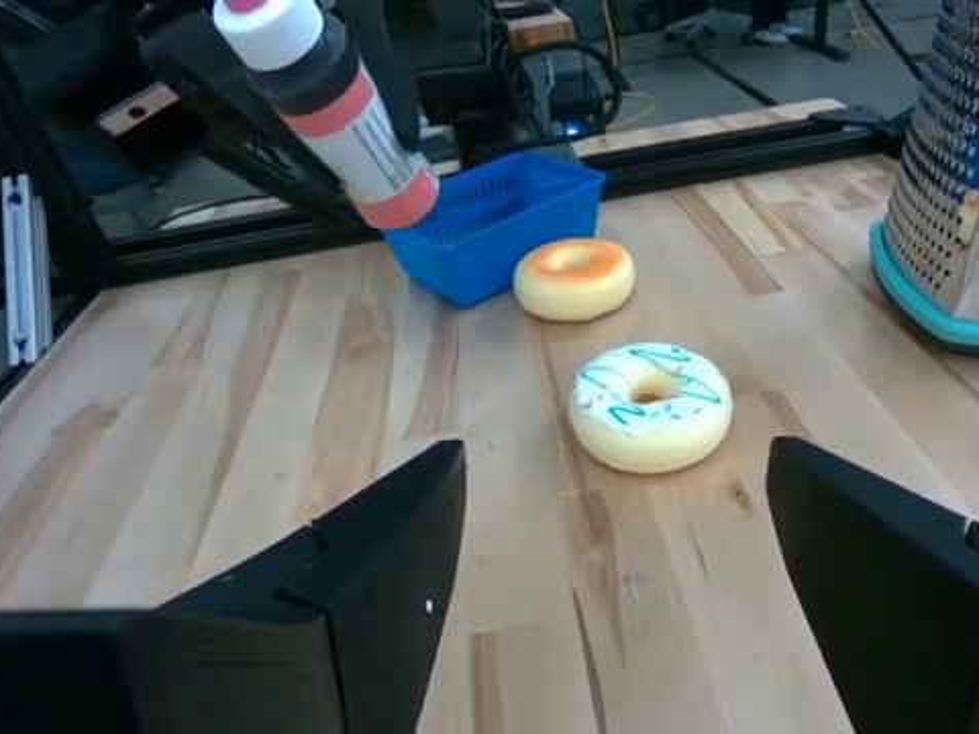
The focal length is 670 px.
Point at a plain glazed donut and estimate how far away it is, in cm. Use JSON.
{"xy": [576, 276], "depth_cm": 43.5}
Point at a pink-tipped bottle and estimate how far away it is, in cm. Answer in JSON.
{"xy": [308, 74], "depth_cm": 19.4}
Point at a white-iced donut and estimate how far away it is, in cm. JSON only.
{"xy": [651, 394], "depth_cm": 34.3}
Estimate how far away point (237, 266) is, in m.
0.59
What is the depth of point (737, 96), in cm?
351.1
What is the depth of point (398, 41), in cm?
25.6
